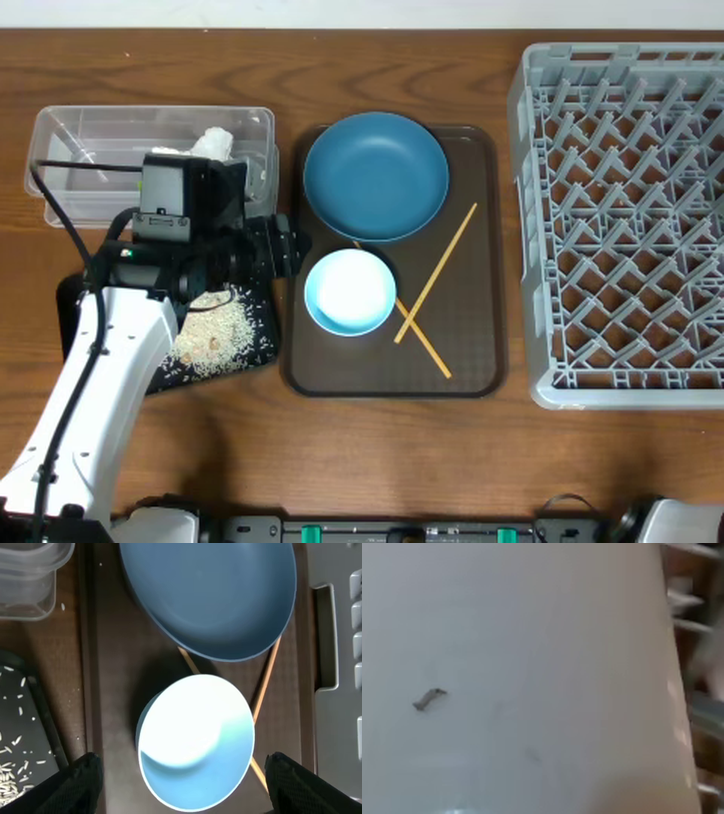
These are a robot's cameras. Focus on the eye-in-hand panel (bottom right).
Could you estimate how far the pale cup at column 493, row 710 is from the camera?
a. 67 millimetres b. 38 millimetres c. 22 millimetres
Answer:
a
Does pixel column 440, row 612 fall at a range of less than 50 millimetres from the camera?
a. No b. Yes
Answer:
a
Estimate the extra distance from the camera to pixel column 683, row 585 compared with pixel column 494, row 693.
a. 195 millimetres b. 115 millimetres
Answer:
a
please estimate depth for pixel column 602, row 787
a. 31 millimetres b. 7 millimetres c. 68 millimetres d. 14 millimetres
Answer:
c
